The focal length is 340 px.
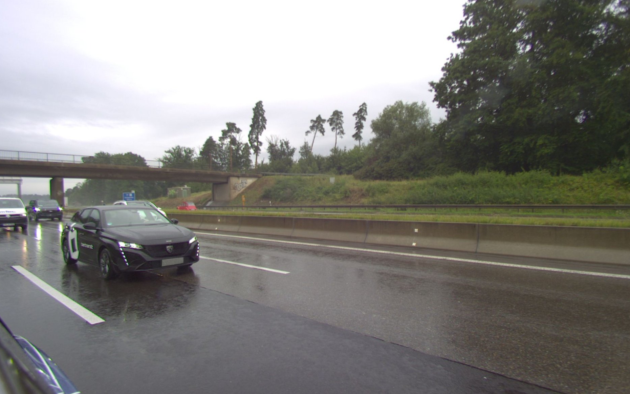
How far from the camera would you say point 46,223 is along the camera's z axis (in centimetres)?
3087

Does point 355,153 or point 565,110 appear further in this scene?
point 355,153

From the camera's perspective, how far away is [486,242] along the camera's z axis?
899 centimetres

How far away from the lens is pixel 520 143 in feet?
121

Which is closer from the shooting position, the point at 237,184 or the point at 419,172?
the point at 419,172

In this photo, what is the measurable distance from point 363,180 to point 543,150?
2509cm

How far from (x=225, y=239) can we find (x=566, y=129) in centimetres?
3727

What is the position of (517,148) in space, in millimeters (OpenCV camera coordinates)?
(22144, -5113, 36945)

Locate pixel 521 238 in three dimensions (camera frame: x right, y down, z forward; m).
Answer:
(5.18, 1.01, 8.50)

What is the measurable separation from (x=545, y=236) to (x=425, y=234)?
2993 millimetres

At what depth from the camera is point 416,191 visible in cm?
3828

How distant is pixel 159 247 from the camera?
7.05 metres

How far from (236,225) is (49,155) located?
37.7m

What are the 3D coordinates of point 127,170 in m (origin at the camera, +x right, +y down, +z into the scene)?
(-26.02, -3.54, 46.83)

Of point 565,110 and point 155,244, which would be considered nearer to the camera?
point 155,244

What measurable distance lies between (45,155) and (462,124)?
49954 mm

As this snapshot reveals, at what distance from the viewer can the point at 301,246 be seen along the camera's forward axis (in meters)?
11.1

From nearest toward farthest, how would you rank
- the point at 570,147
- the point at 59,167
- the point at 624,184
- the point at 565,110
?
the point at 624,184
the point at 565,110
the point at 570,147
the point at 59,167

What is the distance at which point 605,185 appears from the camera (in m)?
27.9

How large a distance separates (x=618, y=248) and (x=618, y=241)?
15cm

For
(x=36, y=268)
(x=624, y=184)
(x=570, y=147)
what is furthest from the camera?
(x=570, y=147)

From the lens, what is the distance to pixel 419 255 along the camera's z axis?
9.97 m

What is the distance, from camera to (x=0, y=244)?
19.0 metres
